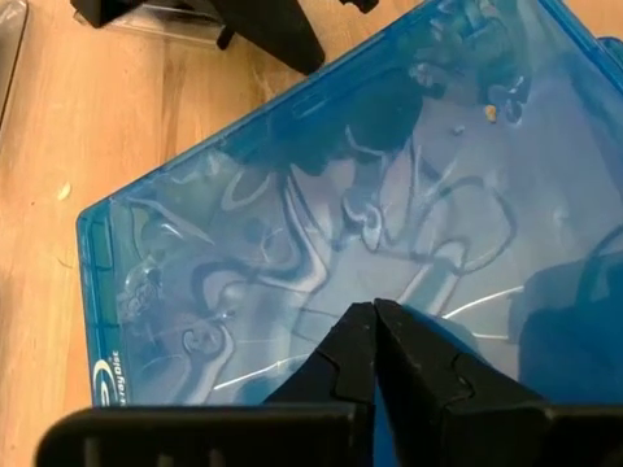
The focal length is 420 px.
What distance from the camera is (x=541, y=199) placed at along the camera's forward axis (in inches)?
4.64

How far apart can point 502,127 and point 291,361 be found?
0.10m

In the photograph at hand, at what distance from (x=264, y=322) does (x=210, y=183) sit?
59 mm

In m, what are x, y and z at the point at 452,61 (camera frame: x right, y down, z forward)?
(0.047, -0.058, 0.139)

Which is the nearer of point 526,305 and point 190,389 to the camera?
point 526,305

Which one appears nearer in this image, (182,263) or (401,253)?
(401,253)

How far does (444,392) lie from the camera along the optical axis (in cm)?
6.1

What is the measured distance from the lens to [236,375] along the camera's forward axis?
139 mm

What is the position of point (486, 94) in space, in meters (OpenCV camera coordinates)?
(0.056, -0.045, 0.132)

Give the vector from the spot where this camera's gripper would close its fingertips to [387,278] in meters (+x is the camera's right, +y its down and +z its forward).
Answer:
(0.008, -0.007, 0.020)

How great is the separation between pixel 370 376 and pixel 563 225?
8.2 centimetres

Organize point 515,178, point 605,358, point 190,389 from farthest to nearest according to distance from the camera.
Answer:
point 190,389, point 515,178, point 605,358

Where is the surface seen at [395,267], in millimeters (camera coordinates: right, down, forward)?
(26, 11, 129)

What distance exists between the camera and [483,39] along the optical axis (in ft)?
0.44

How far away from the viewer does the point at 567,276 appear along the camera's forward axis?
0.11 metres

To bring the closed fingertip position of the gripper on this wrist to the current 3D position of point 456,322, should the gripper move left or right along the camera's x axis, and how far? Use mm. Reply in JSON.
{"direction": "right", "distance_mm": 25}

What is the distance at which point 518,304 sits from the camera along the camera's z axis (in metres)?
0.11

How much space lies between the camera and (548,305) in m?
0.11

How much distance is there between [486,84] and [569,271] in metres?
0.06

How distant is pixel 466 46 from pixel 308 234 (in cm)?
8.2

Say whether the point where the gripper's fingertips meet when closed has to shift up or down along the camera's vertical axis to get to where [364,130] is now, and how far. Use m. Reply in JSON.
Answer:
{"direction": "up", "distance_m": 0.056}

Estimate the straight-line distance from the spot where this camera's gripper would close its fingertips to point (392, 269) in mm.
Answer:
24

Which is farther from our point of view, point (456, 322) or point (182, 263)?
point (182, 263)

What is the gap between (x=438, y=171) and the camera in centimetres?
13.2

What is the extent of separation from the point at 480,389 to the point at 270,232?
0.327 ft

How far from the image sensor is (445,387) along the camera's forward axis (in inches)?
2.45

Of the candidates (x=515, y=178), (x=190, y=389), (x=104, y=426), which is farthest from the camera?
(x=190, y=389)
